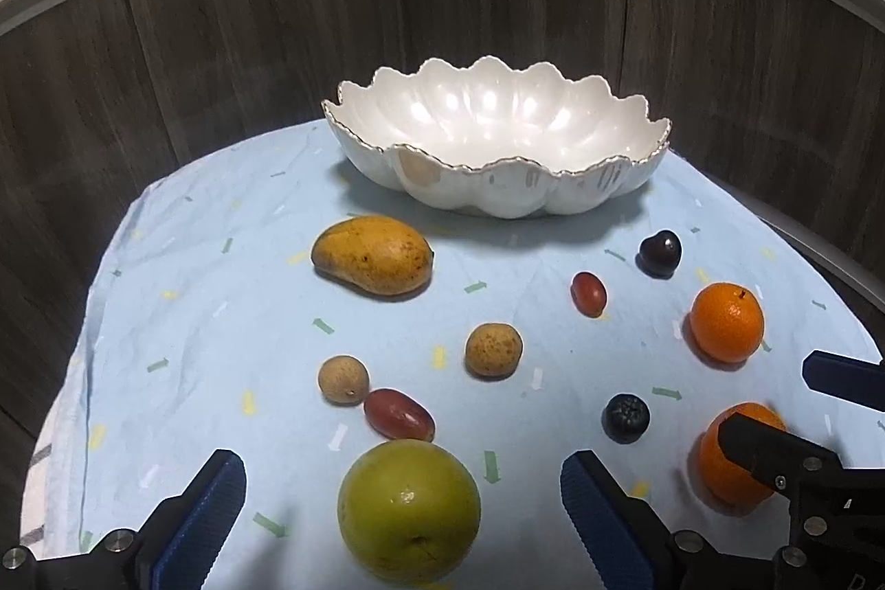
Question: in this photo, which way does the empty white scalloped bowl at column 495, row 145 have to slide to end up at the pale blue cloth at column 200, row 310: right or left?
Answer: Left.

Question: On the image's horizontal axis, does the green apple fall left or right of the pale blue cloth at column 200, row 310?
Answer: Right.

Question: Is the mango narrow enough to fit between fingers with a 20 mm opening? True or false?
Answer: False.

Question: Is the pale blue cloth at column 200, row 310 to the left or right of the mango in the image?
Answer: Left.

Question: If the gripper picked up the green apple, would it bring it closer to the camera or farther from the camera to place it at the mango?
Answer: Farther.

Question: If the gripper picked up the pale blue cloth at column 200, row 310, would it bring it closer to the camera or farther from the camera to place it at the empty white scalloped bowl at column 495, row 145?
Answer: Farther.

